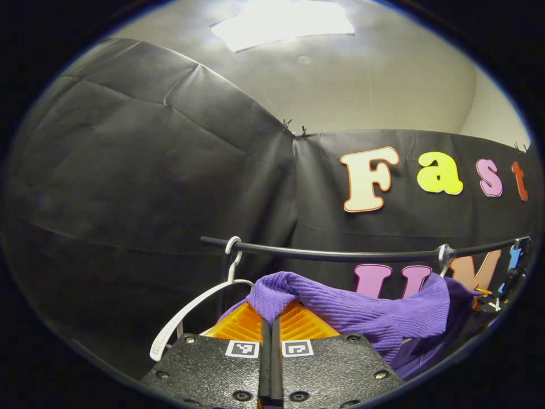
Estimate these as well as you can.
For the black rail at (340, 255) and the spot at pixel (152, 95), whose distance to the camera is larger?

My answer is the spot at pixel (152, 95).

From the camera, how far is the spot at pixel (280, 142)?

The depth is 90.9 centimeters.

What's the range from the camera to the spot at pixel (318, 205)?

Roughly 79.6 centimeters from the viewpoint.

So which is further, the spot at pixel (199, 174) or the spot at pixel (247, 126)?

the spot at pixel (247, 126)

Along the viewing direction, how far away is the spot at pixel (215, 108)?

Approximately 52.6 centimeters.

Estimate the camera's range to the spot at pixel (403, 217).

Looks like 56.2 centimeters.

